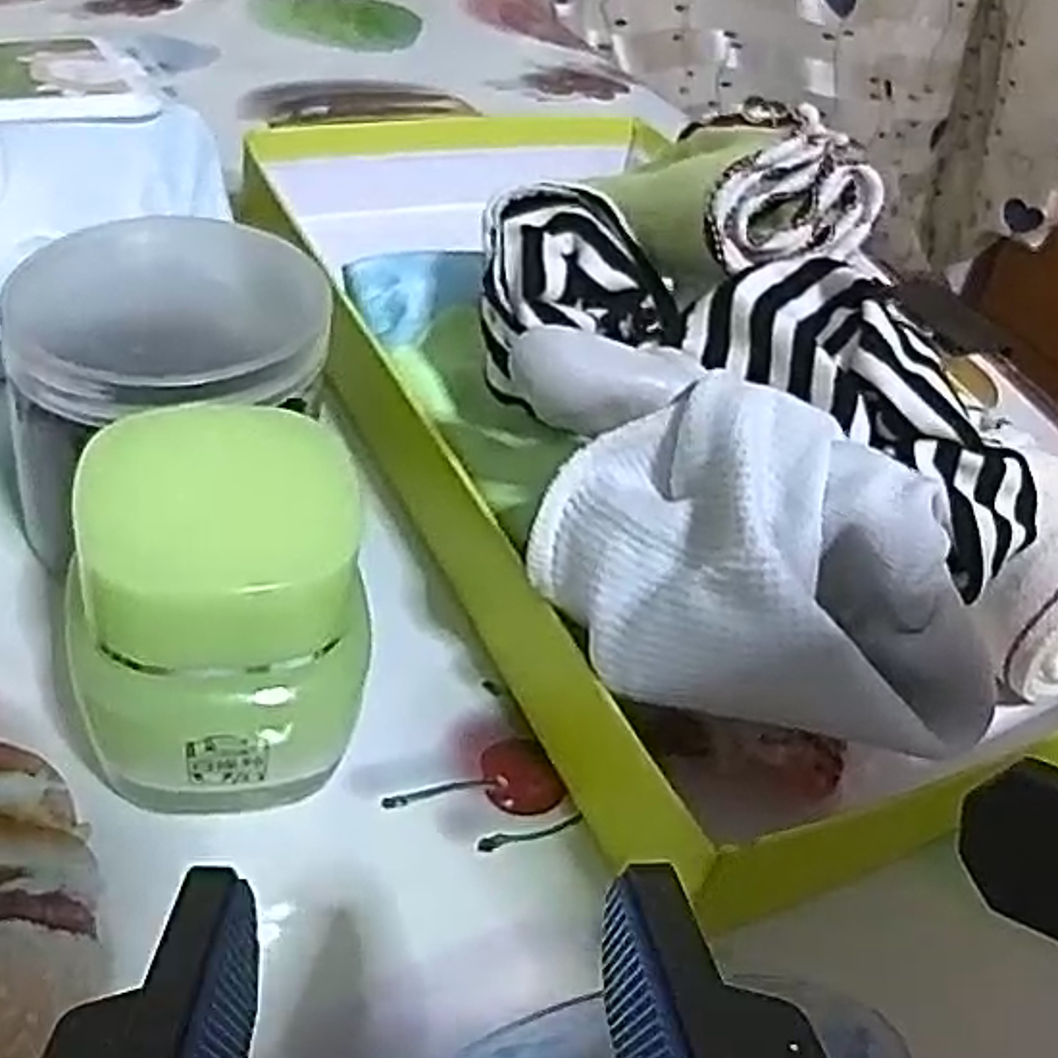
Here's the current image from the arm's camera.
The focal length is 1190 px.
Does the cloth at (739, 558) measure less than 12 cm from side to side? (yes/no)
Answer: yes
What is the depth value of the cloth at (739, 558)?
Answer: 18.8 cm
